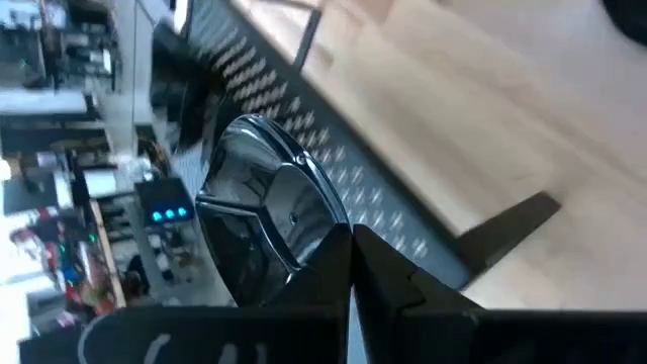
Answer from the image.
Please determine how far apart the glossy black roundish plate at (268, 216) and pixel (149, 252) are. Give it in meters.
3.780 meters
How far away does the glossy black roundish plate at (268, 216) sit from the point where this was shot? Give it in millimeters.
145 millimeters
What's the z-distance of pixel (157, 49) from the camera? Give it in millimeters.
267 millimeters
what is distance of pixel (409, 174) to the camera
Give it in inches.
12.1 inches
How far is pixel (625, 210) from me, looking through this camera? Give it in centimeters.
19.3 centimeters
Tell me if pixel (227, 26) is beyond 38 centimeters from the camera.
no
